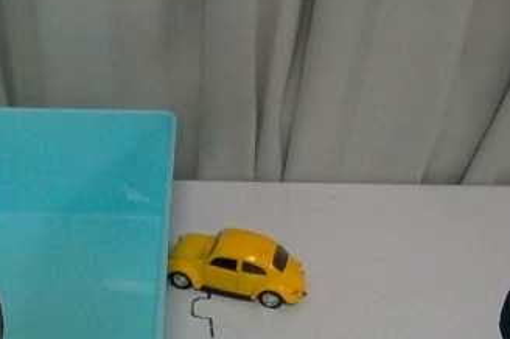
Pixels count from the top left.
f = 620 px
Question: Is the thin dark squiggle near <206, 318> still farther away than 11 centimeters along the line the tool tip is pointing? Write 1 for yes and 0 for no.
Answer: 1

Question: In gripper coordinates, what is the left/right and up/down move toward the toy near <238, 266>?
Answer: Shift 3.0 centimeters right and 22.6 centimeters down.

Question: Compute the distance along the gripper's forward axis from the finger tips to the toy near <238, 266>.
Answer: That'd be 28.1 centimeters.

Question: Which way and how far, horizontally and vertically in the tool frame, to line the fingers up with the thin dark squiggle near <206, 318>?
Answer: Move 0.6 centimeters right and 25.7 centimeters down.

